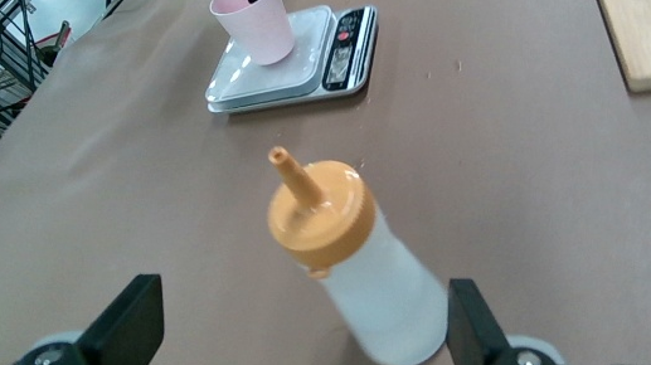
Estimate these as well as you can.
(1) Teleop check — nudging the hand 20 centimetres forward, would it still be short of the small kitchen scale at (329, 63)?
Solution: Yes
(2) How far is the fingertip position from the pink cup (cm)?
Solution: Roughly 39.6 centimetres
(3) Where does the bottle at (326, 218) sit laterally compared with the fingertips (cm)?
Solution: Right 0.4 centimetres
